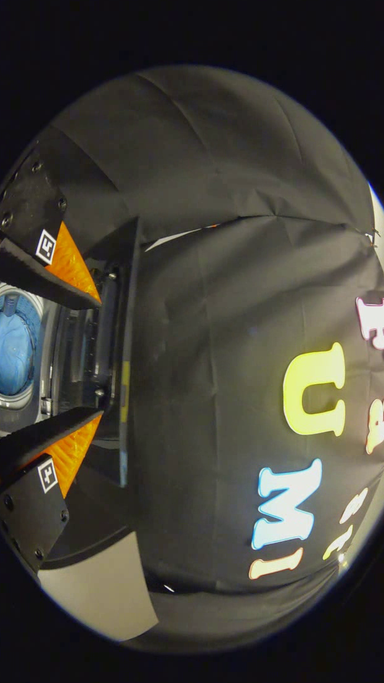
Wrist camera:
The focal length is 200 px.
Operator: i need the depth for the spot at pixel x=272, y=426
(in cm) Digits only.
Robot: 61.4
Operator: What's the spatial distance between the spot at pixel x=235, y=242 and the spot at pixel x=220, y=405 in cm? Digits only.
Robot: 58.1
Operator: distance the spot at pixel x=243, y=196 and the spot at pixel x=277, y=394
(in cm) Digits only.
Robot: 68.2
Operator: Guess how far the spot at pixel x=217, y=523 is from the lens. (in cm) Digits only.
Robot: 55.3
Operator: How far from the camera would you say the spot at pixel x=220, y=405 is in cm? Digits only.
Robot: 68.5
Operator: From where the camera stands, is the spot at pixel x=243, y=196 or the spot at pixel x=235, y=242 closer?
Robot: spot at pixel x=243, y=196
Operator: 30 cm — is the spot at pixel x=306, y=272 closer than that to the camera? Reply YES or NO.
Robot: NO.
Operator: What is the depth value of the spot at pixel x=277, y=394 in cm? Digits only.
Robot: 63.2
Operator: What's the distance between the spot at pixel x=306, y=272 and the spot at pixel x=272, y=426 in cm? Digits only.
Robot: 56.3
